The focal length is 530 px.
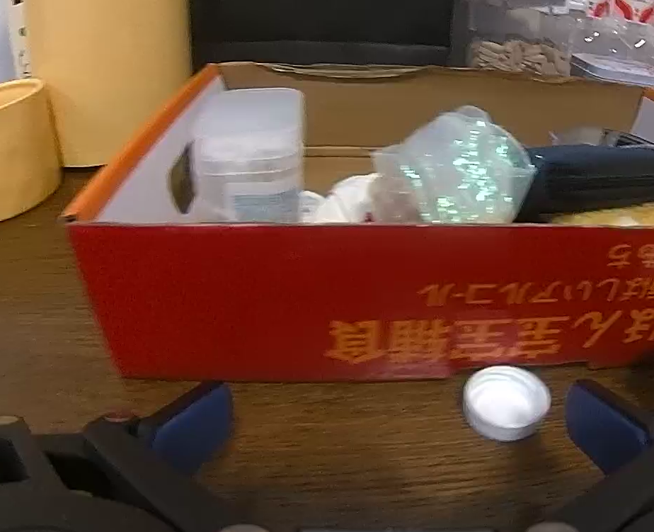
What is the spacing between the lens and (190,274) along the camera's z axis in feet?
0.537

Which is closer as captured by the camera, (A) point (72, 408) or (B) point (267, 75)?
(A) point (72, 408)

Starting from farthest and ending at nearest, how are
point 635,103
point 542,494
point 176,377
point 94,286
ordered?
1. point 635,103
2. point 176,377
3. point 94,286
4. point 542,494

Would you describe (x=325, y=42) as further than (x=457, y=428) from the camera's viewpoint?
Yes

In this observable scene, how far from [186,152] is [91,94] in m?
0.141

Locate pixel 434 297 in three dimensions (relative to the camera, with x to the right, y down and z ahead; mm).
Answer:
(34, 10, 166)

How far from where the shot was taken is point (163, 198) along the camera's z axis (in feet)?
0.753

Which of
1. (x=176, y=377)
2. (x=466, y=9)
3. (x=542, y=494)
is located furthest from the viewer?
(x=466, y=9)

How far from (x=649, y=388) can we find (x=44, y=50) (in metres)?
0.424

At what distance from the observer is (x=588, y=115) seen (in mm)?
350

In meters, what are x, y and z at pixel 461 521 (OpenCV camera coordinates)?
(0.038, 0.077, 0.143)

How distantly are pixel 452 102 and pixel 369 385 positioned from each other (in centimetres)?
23.5

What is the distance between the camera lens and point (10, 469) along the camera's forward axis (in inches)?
3.23

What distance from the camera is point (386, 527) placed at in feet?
0.472

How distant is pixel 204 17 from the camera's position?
0.455m

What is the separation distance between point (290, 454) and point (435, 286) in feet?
0.240

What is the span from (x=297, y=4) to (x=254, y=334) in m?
0.374

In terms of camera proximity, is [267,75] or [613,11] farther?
[613,11]

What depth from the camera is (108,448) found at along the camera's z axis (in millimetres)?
85

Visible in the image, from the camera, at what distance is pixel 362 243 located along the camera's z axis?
15.5cm

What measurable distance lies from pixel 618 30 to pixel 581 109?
0.239m

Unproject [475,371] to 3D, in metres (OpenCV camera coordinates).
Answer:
(0.056, 0.041, 0.195)

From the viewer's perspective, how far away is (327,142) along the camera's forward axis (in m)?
0.373
